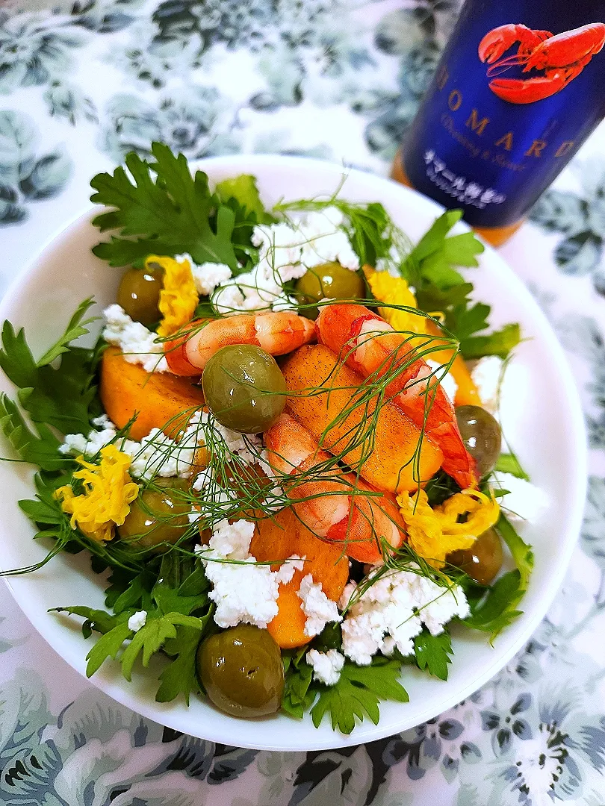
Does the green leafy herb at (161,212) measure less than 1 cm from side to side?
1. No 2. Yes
1.
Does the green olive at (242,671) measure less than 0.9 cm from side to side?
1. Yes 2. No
2.
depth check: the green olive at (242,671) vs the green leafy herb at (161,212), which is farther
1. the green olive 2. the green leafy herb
2.
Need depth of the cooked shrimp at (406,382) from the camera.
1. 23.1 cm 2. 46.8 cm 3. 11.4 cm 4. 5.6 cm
1.
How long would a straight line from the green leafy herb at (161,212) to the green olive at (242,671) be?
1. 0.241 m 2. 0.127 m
2.
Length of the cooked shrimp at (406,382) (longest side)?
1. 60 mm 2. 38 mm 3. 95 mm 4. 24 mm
1.
